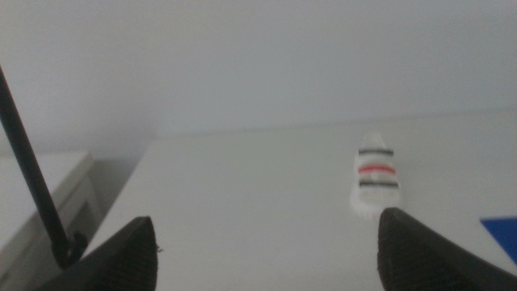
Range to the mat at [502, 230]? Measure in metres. 0.355 metres
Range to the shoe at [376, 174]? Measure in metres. 0.407 metres
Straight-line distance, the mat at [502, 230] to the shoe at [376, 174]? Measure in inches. 5.1 inches
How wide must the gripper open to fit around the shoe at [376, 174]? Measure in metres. 0.047 metres
